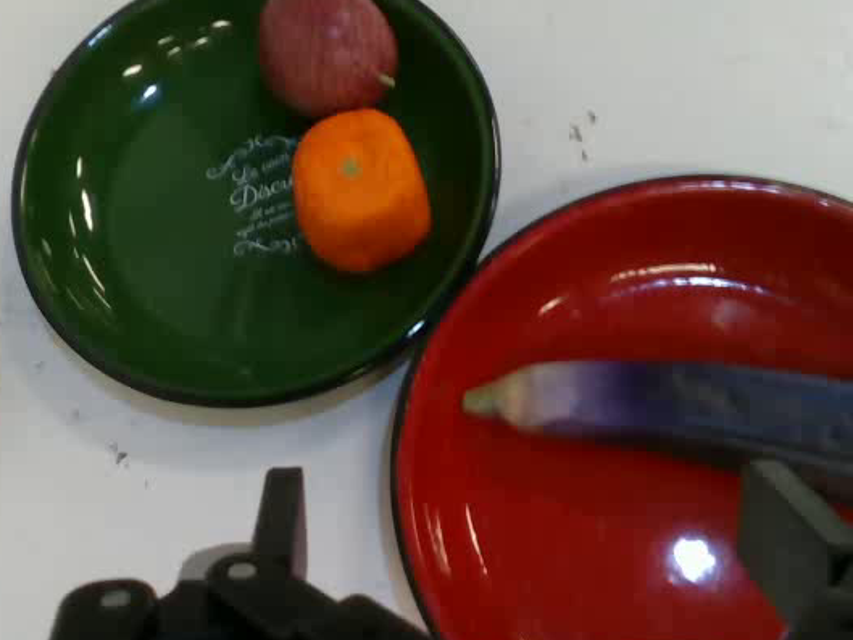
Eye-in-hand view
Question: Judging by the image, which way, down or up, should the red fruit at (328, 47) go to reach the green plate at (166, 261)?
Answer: down

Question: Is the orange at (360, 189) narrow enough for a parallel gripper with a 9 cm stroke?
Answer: Yes

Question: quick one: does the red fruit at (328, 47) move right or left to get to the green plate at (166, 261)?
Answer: left

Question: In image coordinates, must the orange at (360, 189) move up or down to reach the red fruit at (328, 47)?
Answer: up

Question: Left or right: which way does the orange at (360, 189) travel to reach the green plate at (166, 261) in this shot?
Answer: left

